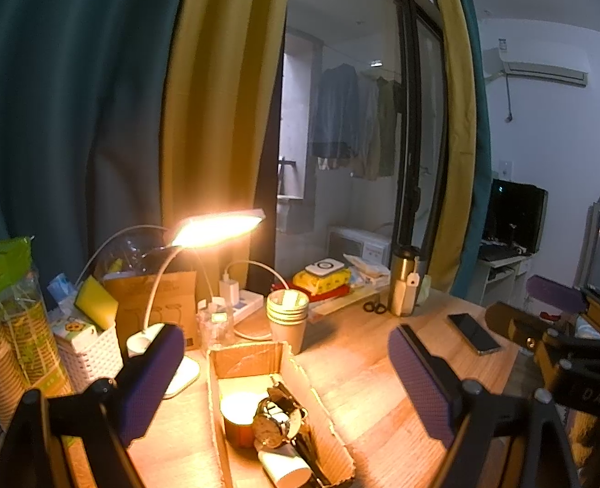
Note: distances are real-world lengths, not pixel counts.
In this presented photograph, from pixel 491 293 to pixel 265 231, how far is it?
1.397m

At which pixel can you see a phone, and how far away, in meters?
(474, 332), 0.539 meters

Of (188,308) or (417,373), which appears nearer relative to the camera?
(417,373)

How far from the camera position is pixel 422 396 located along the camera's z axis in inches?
3.04

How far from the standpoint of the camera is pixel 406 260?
599mm

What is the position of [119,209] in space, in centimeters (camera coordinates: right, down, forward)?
(-32.9, -6.7, 43.7)

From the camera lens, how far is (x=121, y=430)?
2.02 inches

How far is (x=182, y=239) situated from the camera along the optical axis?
0.256m

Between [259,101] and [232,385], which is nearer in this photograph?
[232,385]

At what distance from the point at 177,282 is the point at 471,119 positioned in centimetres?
138.6

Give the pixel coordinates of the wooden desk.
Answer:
(378,397)

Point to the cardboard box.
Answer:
(281, 419)

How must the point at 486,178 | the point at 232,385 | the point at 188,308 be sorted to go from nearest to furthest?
the point at 232,385, the point at 188,308, the point at 486,178

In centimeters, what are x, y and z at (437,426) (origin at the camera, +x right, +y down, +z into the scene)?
(4.3, 5.5, 6.5)

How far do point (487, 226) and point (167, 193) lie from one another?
1.939m

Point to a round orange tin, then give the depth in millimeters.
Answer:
(240, 419), 269 millimeters

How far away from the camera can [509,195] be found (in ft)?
5.087

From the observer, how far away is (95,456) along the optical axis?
3.7 cm

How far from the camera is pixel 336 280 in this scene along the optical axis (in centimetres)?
70.2

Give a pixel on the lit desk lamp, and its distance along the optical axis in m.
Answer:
(217, 227), 0.293 m

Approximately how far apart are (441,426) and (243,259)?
599 millimetres

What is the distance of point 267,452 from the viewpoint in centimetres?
24.5
